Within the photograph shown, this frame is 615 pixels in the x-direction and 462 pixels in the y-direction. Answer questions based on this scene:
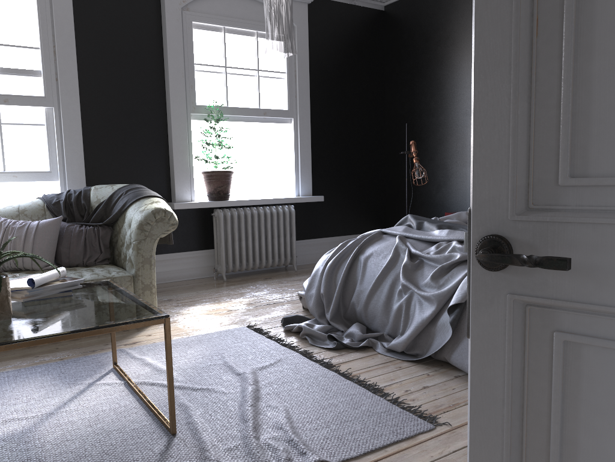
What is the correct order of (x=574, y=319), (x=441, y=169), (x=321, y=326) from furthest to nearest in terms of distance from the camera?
(x=441, y=169) > (x=321, y=326) > (x=574, y=319)

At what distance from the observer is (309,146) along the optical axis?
22.6 feet

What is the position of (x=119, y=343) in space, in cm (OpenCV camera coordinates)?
(-136, 74, 385)

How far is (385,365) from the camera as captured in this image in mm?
3275

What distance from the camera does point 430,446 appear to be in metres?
2.28

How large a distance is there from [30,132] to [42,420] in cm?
354

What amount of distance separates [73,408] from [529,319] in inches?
95.7

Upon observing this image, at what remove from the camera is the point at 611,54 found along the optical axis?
97 centimetres

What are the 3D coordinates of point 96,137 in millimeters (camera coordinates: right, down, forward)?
(-2211, -1090, 5578)

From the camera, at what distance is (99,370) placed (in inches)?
130

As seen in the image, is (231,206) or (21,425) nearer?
(21,425)

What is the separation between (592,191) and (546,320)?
28cm

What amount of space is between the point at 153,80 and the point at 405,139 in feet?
11.3

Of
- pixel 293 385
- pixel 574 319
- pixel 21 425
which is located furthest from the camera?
pixel 293 385

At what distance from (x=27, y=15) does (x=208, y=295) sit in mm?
3176

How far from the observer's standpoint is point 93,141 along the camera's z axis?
5.57 m

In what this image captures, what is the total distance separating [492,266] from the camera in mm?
1125

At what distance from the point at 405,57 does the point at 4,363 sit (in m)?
6.03

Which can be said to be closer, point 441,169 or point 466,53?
point 466,53

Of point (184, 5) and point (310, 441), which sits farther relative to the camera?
point (184, 5)

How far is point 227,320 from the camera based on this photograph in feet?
14.4

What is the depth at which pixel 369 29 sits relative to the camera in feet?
24.3

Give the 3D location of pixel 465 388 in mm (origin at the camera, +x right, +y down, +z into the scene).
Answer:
(860, 795, 2893)
